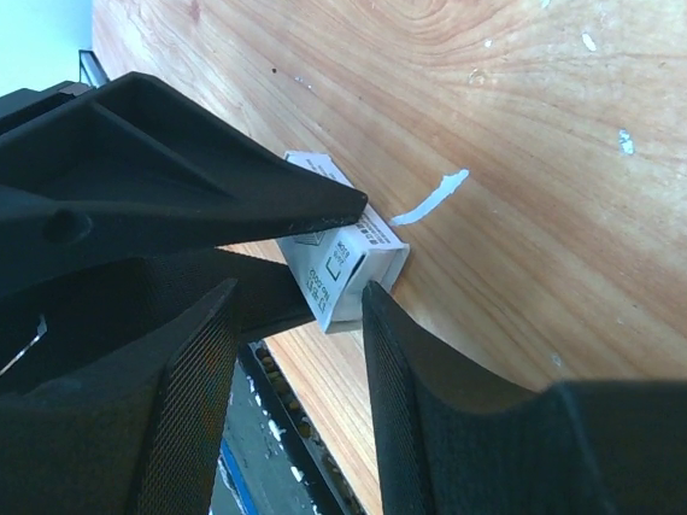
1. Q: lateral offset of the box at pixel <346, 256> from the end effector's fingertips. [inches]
Right 0.5 in.
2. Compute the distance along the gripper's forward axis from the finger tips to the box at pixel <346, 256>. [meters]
~0.008 m.
